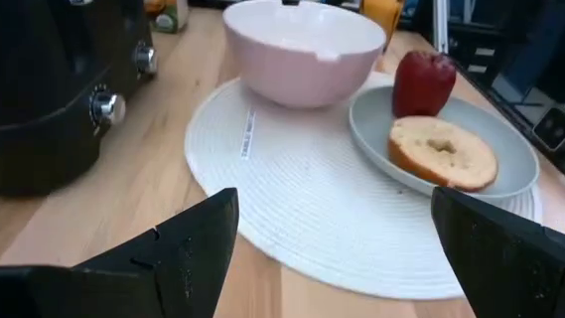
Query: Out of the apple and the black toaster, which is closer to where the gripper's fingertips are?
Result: black toaster
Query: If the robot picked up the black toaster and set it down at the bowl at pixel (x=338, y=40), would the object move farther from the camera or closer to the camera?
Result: farther
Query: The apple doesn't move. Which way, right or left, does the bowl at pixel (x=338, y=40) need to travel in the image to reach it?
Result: right
